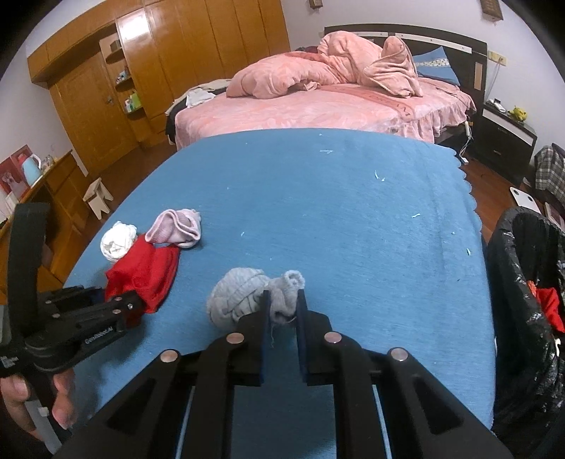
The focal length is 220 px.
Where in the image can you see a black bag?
(530, 318)

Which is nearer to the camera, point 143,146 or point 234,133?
point 234,133

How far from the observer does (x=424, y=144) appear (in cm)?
30.2

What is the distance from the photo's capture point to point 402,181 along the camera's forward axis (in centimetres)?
24.1

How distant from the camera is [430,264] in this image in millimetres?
162

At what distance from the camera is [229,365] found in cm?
6.2

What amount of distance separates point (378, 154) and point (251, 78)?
2.834ft

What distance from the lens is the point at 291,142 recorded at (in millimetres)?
355

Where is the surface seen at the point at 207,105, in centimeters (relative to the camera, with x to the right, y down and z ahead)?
(-45.0, -81.0, 105.6)

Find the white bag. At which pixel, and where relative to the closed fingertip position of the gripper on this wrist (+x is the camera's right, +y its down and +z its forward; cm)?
(118, 242), offset (-20.0, -3.4, 8.0)

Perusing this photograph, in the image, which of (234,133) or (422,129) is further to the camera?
(422,129)

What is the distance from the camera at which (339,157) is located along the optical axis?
29.7 cm

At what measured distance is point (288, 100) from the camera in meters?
0.754

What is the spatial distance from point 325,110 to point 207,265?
65.0cm

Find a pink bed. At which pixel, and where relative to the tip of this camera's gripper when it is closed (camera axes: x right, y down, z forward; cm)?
(335, 99), offset (20.8, -59.2, 57.4)

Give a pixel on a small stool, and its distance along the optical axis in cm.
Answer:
(99, 198), 133.9 cm

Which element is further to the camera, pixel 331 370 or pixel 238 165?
pixel 238 165

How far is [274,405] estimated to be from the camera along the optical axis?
0.116 m

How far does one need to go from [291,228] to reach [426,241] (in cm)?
13.8

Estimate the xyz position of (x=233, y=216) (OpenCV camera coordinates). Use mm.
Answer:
(-58, -28, 247)

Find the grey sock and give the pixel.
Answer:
(244,295)

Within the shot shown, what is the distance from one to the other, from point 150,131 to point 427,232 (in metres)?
3.315
